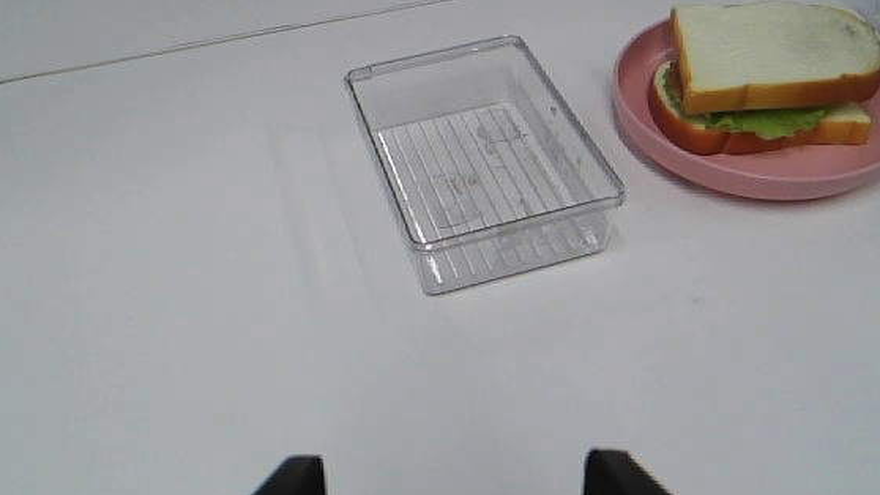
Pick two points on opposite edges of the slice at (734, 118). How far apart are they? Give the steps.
Real size ≈ 13.9 cm
Endpoints: (648, 100), (850, 144)
Size in pixels = √((850 − 648)² + (144 − 100)²) = 207 px
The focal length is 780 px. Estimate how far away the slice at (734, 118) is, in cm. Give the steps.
Distance = focal length × real size ÷ size in pixels = 780 × 13.9 ÷ 207 = 52.4 cm
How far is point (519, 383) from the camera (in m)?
0.431
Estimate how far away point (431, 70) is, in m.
0.569
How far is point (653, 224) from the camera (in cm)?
50.9
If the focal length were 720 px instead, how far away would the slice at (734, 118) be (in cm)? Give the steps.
Distance = focal length × real size ÷ size in pixels = 720 × 13.9 ÷ 207 = 48.3 cm
